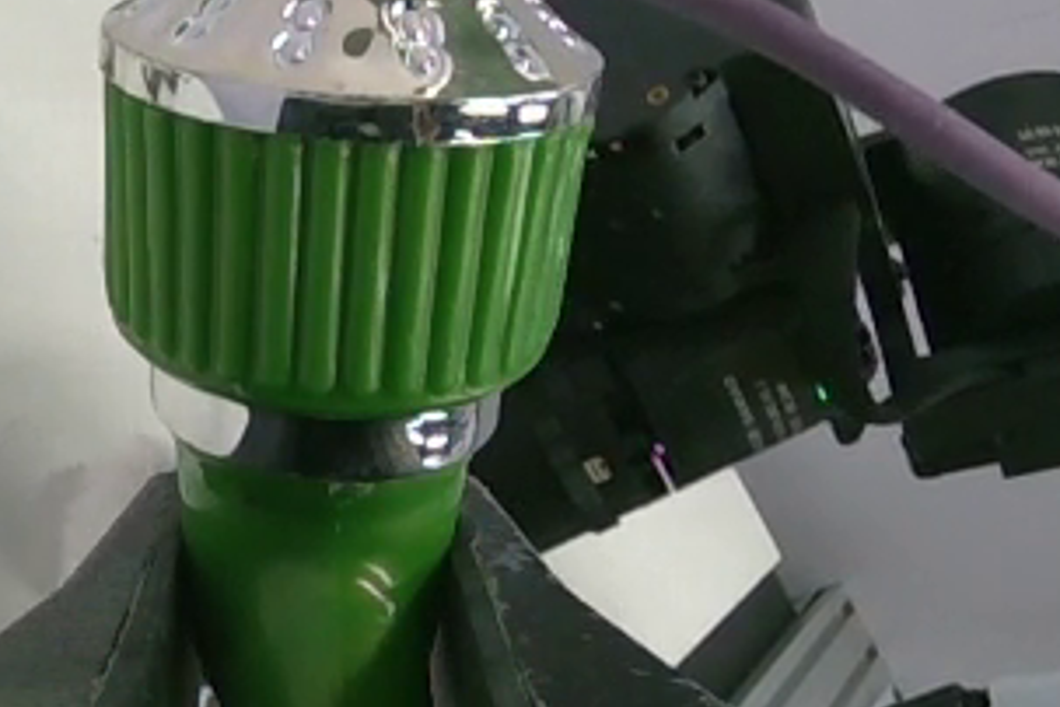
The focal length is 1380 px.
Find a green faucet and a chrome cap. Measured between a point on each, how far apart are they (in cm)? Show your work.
Green faucet: at (348, 120), depth: about 9.3 cm
Chrome cap: at (285, 33), depth: about 9.5 cm
Offset in the image plane: about 0.8 cm
Depth offset = 9.5 - 9.3 = 0.2 cm
Distance = sqrt(offset in the image plane^2 + depth offset^2) = sqrt(0.8^2 + 0.2^2) = 0.8 cm
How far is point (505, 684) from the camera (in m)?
0.090
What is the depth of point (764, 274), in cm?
28.9
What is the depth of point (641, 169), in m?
0.262
